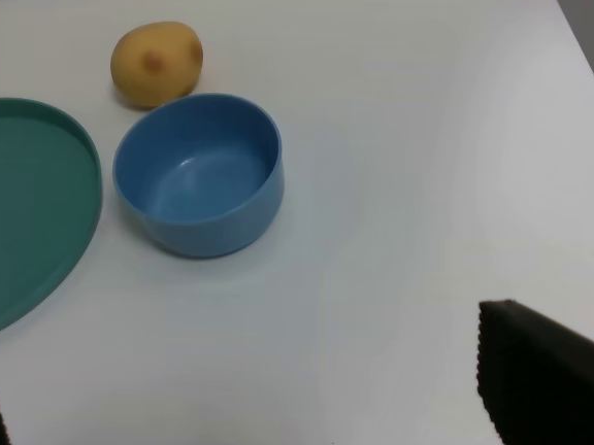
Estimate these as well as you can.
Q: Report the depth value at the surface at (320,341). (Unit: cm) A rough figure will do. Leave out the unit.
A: 40
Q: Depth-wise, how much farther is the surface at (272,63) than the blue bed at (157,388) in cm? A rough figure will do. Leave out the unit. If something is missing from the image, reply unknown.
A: unknown
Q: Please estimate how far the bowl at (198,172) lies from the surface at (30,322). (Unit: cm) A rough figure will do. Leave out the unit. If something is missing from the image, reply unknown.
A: 16
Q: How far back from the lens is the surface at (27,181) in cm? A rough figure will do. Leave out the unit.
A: 50
